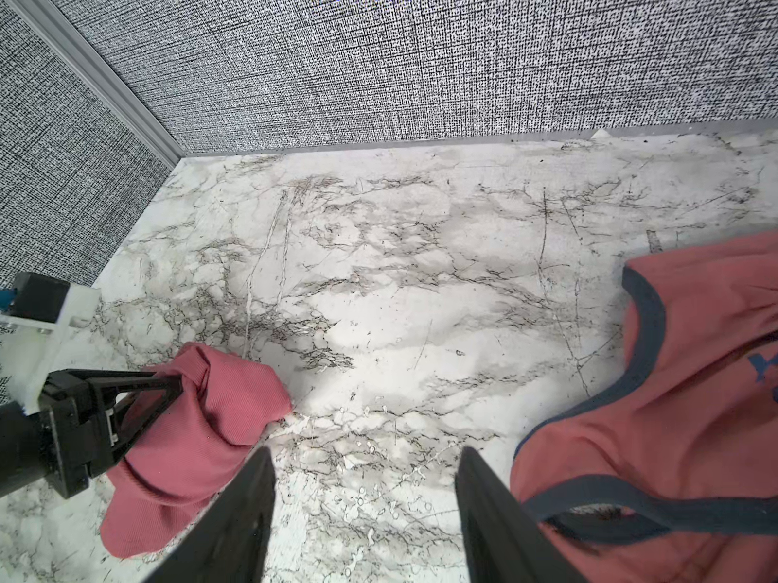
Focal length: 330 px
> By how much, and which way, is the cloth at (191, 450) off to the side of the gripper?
0.16 meters to the left
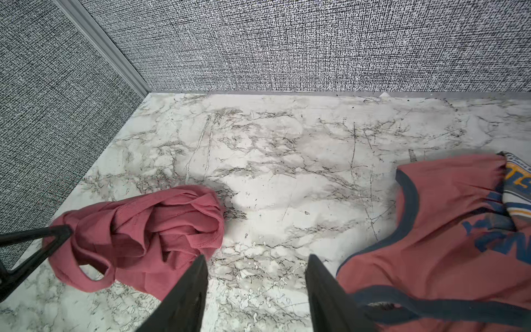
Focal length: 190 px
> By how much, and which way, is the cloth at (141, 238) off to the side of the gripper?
0.17 meters to the left
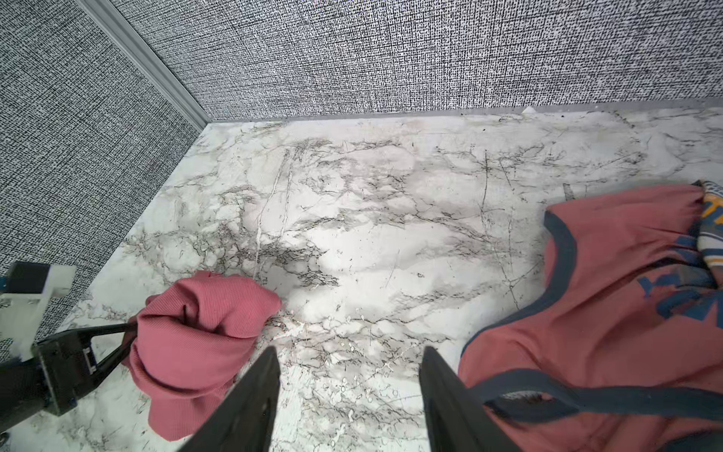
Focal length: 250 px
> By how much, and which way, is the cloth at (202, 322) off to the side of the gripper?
0.18 meters to the left
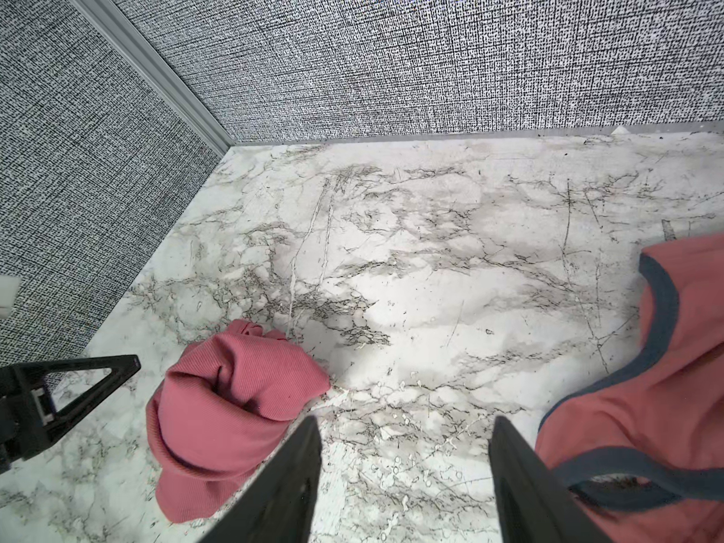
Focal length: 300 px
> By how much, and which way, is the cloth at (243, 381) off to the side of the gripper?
0.16 meters to the left
